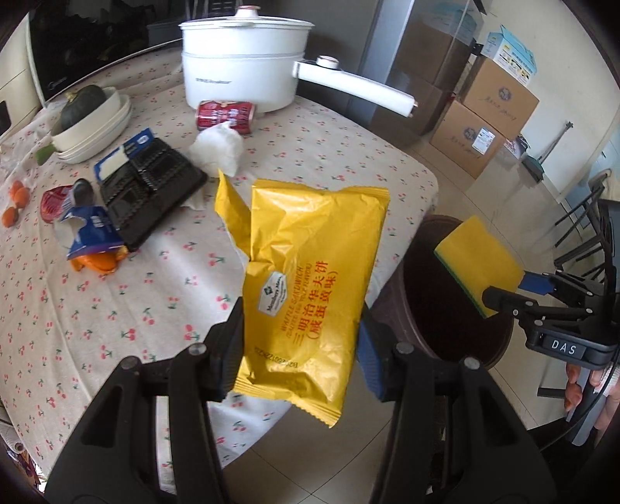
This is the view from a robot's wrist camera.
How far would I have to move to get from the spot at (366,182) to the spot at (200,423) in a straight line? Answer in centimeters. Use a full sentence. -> The distance separating the spot at (366,182) and the spot at (200,423) is roughly 31.5 cm.
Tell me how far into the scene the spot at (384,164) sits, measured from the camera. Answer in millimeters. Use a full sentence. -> The camera sees the spot at (384,164) at a depth of 341 mm.
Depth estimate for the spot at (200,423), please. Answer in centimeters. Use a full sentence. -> The distance between the lens and the spot at (200,423) is 4.5 cm.
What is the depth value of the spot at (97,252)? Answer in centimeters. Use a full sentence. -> The spot at (97,252) is at a depth of 17.1 cm.
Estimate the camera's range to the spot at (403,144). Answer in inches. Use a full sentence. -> The depth of the spot at (403,144) is 32.8 in.
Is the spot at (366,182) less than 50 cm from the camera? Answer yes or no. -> yes
